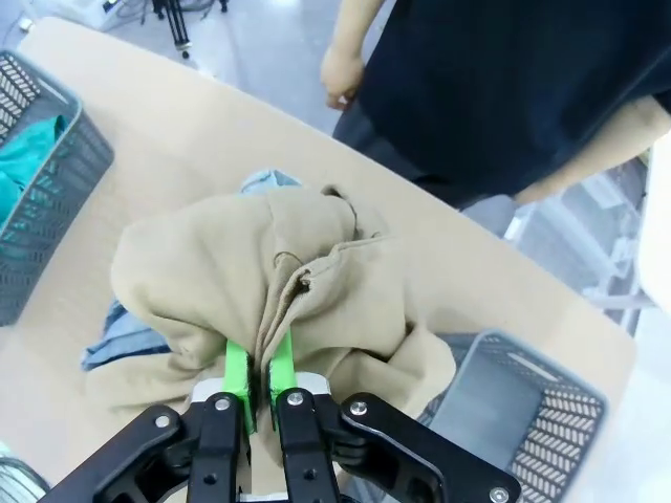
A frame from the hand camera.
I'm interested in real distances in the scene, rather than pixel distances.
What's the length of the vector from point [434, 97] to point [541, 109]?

roughly 13.7 centimetres

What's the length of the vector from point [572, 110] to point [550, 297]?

roughly 25.6 centimetres

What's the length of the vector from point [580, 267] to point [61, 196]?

roughly 179.3 centimetres

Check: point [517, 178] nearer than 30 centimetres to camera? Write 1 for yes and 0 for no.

0

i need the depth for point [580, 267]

roughly 145.8 centimetres

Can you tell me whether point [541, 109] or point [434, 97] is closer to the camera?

point [541, 109]

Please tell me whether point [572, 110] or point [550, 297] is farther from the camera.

point [550, 297]

